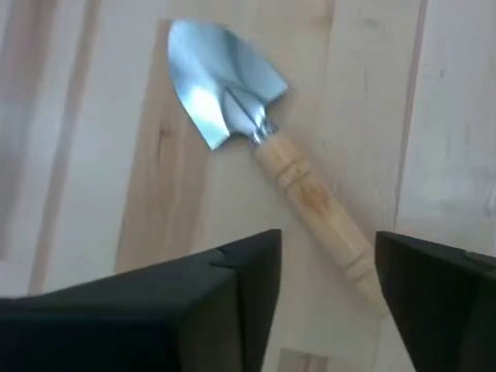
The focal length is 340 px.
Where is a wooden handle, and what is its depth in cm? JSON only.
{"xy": [316, 206], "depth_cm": 15.9}
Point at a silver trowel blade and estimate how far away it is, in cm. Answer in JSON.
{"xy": [227, 82], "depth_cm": 16.7}
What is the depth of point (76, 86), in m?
0.176
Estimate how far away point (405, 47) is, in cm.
15.9
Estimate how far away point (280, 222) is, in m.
0.160
